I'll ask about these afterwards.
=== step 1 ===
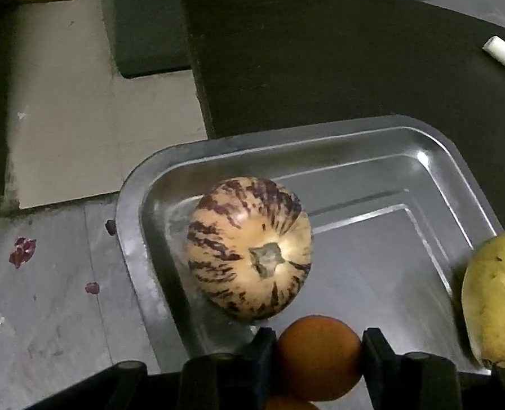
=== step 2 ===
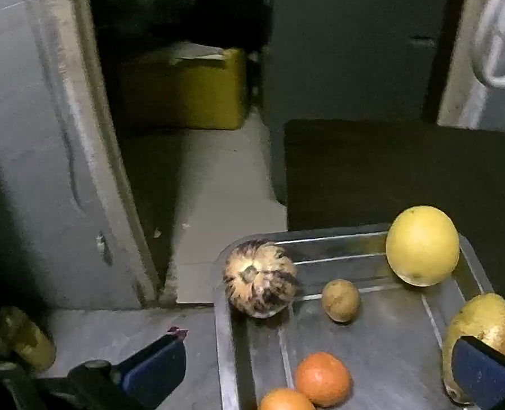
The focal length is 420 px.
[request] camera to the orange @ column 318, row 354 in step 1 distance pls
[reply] 127 mm
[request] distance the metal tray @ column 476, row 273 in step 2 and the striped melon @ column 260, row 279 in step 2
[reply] 172 mm
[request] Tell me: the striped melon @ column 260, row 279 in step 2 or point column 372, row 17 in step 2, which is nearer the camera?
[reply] The striped melon @ column 260, row 279 in step 2
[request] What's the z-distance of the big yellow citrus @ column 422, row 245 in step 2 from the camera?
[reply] 279 mm
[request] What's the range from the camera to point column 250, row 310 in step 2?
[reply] 268 mm
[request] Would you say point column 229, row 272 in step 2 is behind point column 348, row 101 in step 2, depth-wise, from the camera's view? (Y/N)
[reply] N
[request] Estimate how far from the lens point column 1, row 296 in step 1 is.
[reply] 835 mm
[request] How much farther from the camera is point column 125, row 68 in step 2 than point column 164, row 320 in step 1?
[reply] 1394 mm
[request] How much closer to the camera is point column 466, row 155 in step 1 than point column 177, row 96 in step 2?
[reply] 1392 mm
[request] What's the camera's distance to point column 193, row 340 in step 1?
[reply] 165 mm
